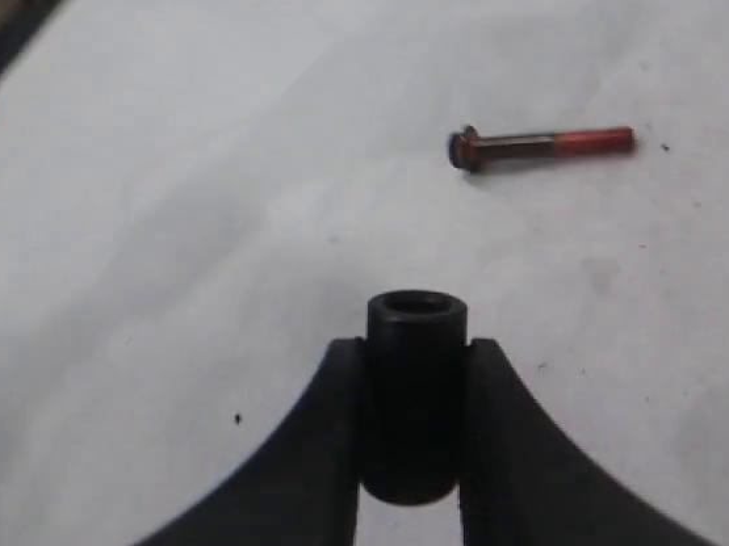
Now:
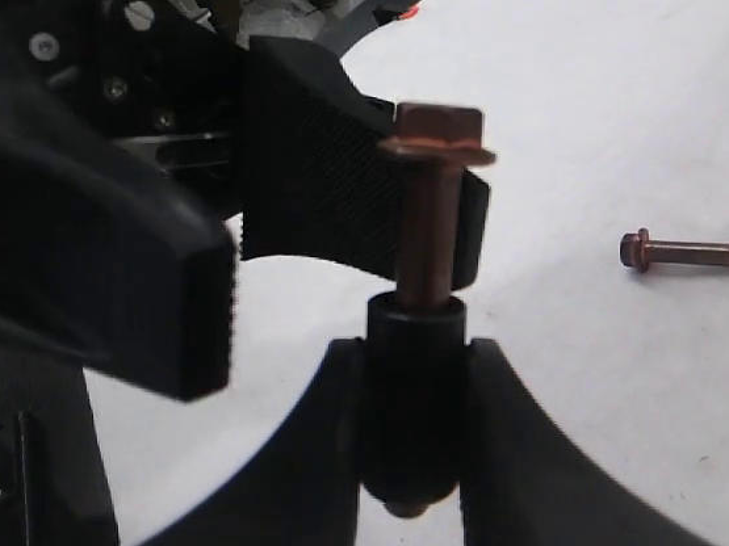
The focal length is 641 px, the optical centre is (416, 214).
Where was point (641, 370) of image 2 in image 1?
[480, 281]
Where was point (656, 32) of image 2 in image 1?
out of view
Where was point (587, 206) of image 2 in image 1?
[416, 99]
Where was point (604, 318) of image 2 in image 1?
[442, 228]
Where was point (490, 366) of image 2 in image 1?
on the gripper
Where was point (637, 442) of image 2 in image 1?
hidden
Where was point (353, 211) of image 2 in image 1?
moved
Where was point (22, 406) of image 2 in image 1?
out of view
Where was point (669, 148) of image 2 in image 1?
[492, 18]
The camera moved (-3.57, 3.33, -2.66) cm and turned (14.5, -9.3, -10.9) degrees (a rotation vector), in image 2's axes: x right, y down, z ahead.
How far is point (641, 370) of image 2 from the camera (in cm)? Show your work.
Match in image 1: (480, 281)
Lens distortion: small
Without the rotation = (480, 281) rotated by (-14.5, 9.3, 10.9) degrees = (564, 480)
Disparity in y = 480 - 370 = 110 px
Pixels from centre = 480 - 214 = 266 px
Depth = (focal length * move down - pixels from centre * move ahead) / disparity = (641 * 3.33 - 266 * (-2.66)) / 110 = (2134.53 - (-707.56)) / 110 = 2842.09 / 110 = 25.8 cm
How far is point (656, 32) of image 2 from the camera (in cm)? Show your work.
Match in image 1: out of view, so can't triangulate
Depth ~ 44.0 cm
